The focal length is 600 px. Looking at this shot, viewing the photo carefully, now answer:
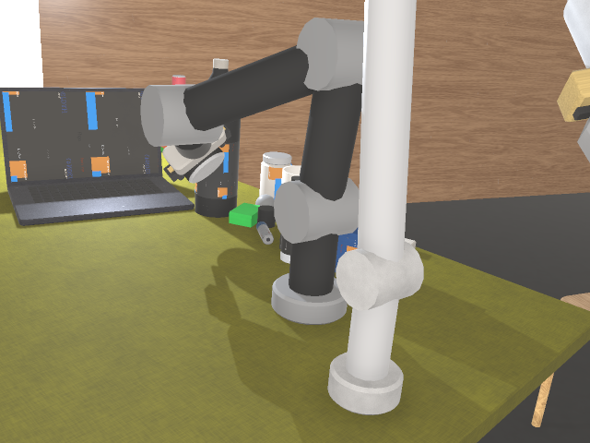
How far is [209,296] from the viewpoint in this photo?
899 millimetres

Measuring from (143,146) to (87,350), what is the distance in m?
0.76

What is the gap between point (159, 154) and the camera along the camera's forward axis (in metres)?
1.44

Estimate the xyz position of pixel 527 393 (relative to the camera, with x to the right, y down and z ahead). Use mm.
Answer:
(296, 219, 763)

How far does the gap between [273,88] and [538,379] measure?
51.1 cm

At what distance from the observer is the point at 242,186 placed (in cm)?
145.5

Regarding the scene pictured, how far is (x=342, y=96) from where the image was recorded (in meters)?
0.74

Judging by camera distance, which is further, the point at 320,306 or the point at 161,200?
the point at 161,200

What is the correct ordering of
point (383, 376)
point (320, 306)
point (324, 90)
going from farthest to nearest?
point (320, 306) → point (324, 90) → point (383, 376)

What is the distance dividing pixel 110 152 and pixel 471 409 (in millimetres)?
1005

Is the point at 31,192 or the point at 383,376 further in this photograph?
the point at 31,192

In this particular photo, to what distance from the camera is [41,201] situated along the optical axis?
3.949 ft

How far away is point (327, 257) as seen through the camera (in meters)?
0.83

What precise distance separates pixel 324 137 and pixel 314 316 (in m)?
0.25

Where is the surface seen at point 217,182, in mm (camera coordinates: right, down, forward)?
(-157, -79, 1207)

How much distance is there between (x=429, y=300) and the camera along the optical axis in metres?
0.94

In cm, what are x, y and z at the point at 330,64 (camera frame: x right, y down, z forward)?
(4.2, -18.4, 70.3)

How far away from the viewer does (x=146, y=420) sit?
0.62m

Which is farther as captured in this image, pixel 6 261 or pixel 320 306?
pixel 6 261

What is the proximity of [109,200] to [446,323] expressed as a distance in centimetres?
73.5

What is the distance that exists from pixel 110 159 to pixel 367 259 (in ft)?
3.07

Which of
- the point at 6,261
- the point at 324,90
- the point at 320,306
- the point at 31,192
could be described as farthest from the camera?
the point at 31,192

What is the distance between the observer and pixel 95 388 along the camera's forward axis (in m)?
0.67
